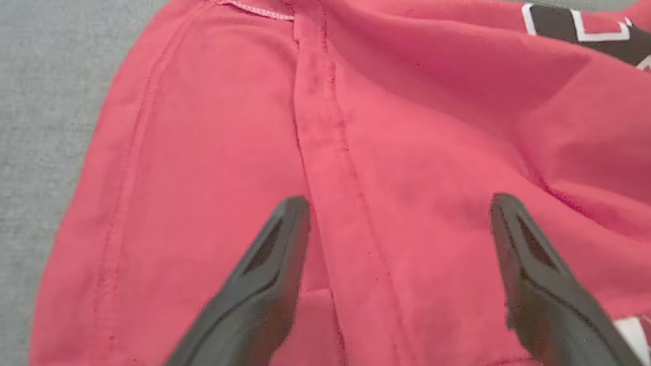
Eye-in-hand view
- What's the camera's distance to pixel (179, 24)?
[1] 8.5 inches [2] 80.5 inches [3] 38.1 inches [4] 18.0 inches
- 1
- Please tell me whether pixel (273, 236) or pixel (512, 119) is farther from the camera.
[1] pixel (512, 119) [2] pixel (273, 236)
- 1
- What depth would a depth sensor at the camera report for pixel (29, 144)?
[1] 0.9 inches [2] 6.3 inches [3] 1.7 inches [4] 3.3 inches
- 2
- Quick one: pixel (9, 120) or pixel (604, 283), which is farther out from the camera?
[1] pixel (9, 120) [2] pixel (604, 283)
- 1
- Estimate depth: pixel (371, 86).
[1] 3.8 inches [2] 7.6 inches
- 2
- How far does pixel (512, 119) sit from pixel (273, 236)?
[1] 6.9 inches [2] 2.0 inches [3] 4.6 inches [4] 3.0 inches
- 3
